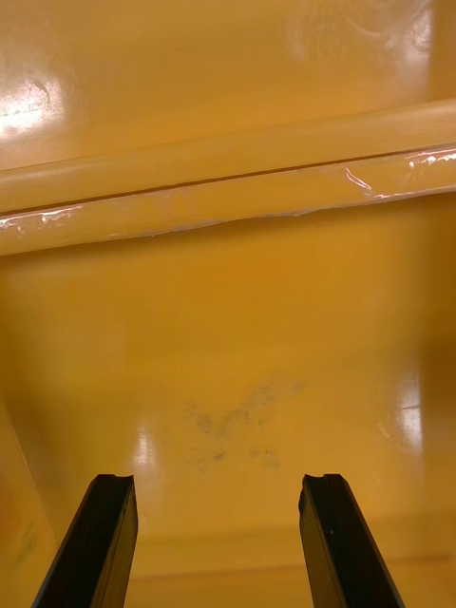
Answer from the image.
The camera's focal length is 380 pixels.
viewer distance to the point at column 29, row 227: 14.8 cm
viewer distance to the point at column 355, row 476: 25.9 cm
depth at the point at column 370, row 524: 27.2 cm
far object the point at column 18, row 51 vs the point at column 189, row 156: the point at column 18, row 51
camera range to the point at column 400, row 577: 27.3 cm
